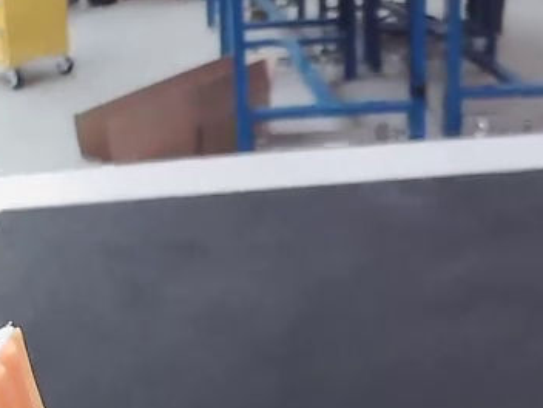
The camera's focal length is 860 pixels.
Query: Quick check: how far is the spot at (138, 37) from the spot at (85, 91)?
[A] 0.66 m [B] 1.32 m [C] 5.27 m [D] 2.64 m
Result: [B]
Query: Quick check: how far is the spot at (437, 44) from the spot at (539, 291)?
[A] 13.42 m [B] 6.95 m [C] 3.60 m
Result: [C]
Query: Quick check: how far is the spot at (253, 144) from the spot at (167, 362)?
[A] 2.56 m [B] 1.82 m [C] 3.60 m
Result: [A]
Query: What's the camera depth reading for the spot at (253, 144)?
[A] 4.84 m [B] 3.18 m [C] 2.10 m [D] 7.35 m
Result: [B]
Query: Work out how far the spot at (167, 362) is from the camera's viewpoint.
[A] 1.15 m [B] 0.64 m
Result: [B]
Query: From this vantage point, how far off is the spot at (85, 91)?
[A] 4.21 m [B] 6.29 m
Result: [A]
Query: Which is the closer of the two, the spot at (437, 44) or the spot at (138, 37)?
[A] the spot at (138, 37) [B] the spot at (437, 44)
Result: [B]
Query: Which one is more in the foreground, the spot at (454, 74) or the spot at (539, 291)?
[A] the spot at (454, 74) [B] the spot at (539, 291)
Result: [B]
